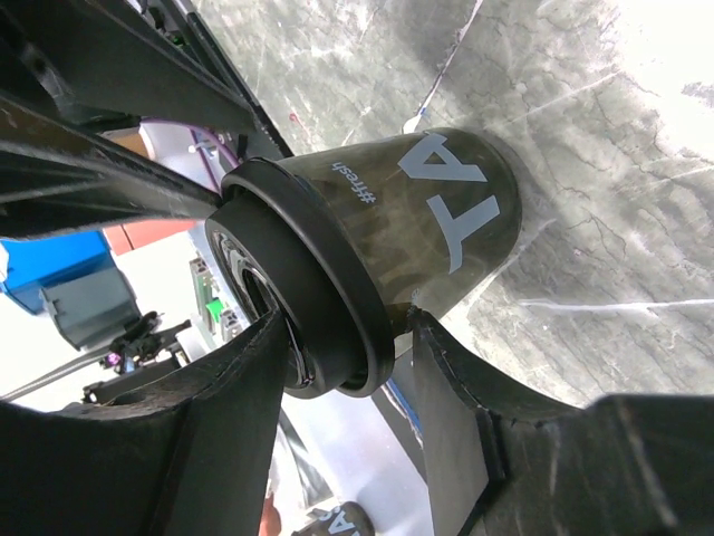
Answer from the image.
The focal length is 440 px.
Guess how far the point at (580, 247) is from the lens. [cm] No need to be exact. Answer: 17
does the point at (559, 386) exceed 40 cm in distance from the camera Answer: no
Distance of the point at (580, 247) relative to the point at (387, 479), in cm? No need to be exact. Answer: 39
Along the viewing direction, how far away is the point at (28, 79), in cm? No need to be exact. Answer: 16
